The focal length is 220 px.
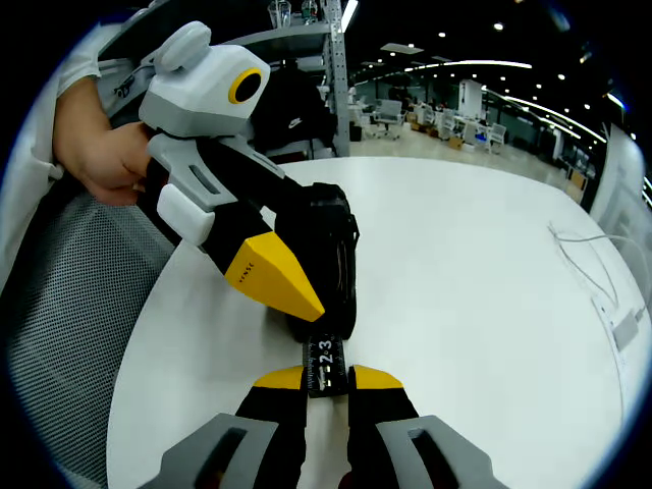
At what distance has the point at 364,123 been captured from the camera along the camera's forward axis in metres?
3.271

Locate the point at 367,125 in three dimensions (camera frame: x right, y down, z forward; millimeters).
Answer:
(701, -2400, 3325)

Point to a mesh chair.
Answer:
(61, 307)

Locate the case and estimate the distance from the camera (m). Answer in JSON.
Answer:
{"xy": [328, 260], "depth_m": 0.118}

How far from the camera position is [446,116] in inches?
103.52

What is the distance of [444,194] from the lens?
0.298 meters

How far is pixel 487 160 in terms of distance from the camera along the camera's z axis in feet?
8.185

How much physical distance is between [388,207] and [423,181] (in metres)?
0.126

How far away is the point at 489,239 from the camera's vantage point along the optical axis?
0.215 metres

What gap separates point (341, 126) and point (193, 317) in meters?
0.870

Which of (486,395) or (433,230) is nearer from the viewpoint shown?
(486,395)

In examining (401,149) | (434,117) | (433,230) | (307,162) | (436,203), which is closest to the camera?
(433,230)

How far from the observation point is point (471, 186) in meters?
0.327

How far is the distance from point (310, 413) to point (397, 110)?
4.201 meters

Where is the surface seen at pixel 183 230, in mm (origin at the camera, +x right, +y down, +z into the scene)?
(-63, -12, 79)

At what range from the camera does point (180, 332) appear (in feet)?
0.476

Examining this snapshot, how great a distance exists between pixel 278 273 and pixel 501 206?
389mm

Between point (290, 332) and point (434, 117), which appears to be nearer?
point (290, 332)

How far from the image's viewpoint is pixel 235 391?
0.375ft
